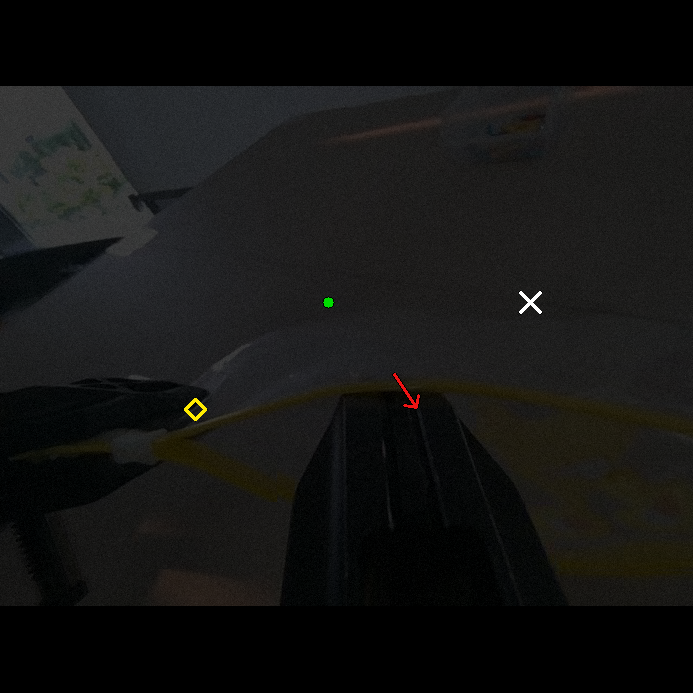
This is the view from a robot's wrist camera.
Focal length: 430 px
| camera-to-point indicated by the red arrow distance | 0.077 m |
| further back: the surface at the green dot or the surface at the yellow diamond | the surface at the green dot |
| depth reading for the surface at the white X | 0.242 m |
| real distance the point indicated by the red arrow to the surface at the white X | 0.193 m |
